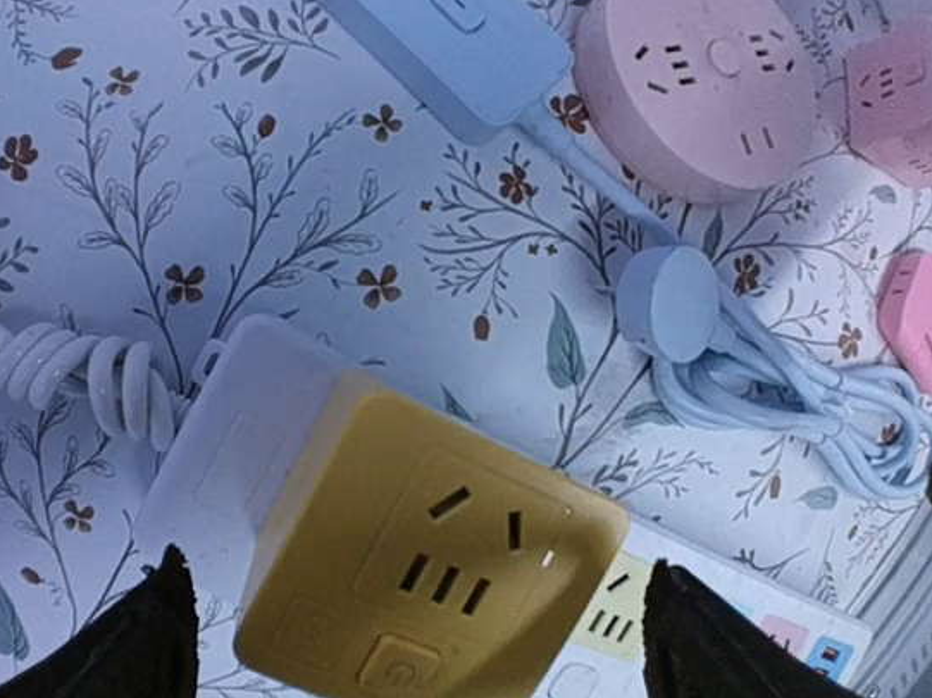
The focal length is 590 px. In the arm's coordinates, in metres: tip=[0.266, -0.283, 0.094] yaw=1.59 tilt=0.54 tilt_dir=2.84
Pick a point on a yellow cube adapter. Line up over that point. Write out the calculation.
Yellow cube adapter: at (429, 564)
Going straight down, the gripper lands at: (419, 600)
Gap right in the picture ≈ 0.001 m
Gap up in the picture ≈ 0.007 m
Picture right, in the arm's axes = (cos(yaw), sin(yaw)) = (cos(1.59), sin(1.59)) = (-0.019, 1.000)
Picture up, in the arm's axes = (-sin(yaw), cos(yaw)) = (-1.000, -0.019)
Move = gap right * picture right + gap up * picture up = 0.001 * (-0.019, 1.000) + 0.007 * (-1.000, -0.019) = (-0.007, 0.001) m
Target = tip + move = (0.266, -0.283) + (-0.007, 0.001) = (0.259, -0.282) m
Length of the move = sqrt((-0.007)^2 + 0.001^2) = 0.007 m
Already lined up (within 0.02 m)? 0.007 < 0.02, so yes
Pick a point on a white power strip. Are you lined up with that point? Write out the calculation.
White power strip: at (273, 381)
Going straight down, the gripper lands at: (419, 600)
Gap right in the picture ≈ -0.028 m
Gap up in the picture ≈ 0.036 m
Picture right, in the arm's axes = (cos(yaw), sin(yaw)) = (cos(1.59), sin(1.59)) = (-0.019, 1.000)
Picture up, in the arm's axes = (-sin(yaw), cos(yaw)) = (-1.000, -0.019)
Move = gap right * picture right + gap up * picture up = -0.028 * (-0.019, 1.000) + 0.036 * (-1.000, -0.019) = (-0.035, -0.029) m
Target = tip + move = (0.266, -0.283) + (-0.035, -0.029) = (0.231, -0.312) m
Length of the move = sqrt((-0.035)^2 + (-0.029)^2) = 0.045 m
Lined up (within 0.02 m)? 0.045 >= 0.02, so no
